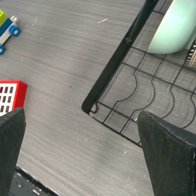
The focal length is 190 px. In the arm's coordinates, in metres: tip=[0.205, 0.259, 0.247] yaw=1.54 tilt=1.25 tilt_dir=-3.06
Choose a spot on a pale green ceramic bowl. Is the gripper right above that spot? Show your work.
Pale green ceramic bowl: pixel (177, 23)
Where the gripper would land: (123, 143)
Error right in the picture ≈ 0.103 m
Error up in the picture ≈ 0.152 m
Picture right, in the arm's axes = (cos(yaw), sin(yaw)) = (cos(1.54), sin(1.54)) = (0.031, 1.000)
Picture up, in the arm's axes = (-sin(yaw), cos(yaw)) = (-1.000, 0.031)
Move = error right × picture right + error up × picture up = 0.103 × (0.031, 1.000) + 0.152 × (-1.000, 0.031) = (-0.149, 0.108) m
Target = tip + move = (0.205, 0.259) + (-0.149, 0.108) = (0.056, 0.367) m
Distance to move = √((-0.149)² + 0.108²) = 0.184 m
Lined up (within 0.02 m)? 0.184 ≥ 0.02, so no
